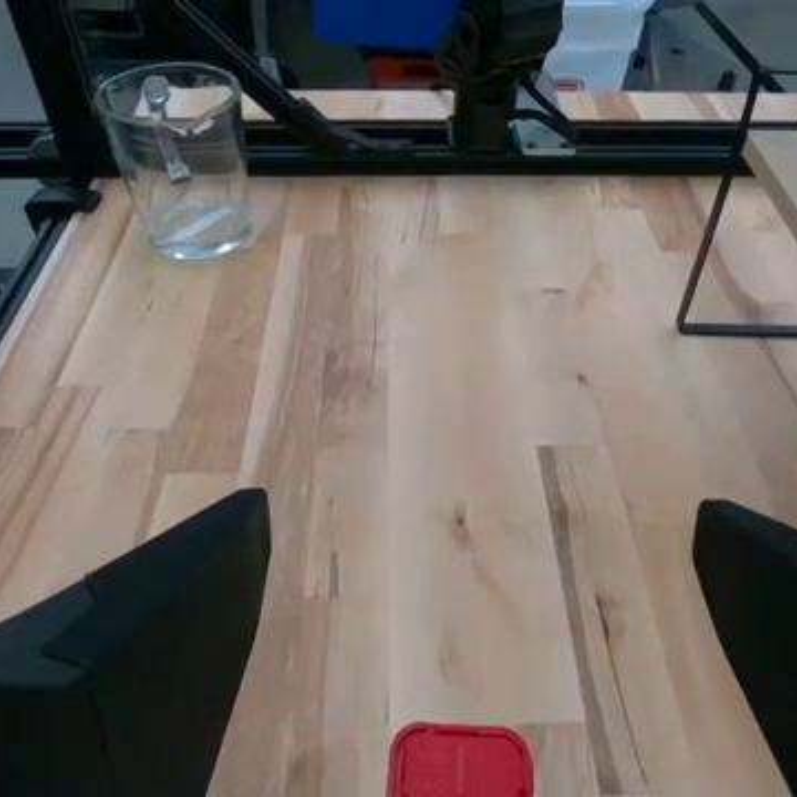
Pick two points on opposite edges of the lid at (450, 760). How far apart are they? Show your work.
Actual size ≈ 4.7 cm
Edge pixels: (390, 760), (530, 760)
Apparent size = 530 - 390 = 140 px
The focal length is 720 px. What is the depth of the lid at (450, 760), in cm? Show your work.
Distance = focal length * actual size / apparent size = 720 * 4.7 / 140 = 24.2 cm
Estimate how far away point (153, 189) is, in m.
0.533
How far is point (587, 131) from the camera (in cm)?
69.5
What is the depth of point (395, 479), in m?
0.423
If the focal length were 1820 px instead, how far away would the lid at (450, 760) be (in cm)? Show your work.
Distance = focal length * actual size / apparent size = 1820 * 4.7 / 140 = 61.1 cm
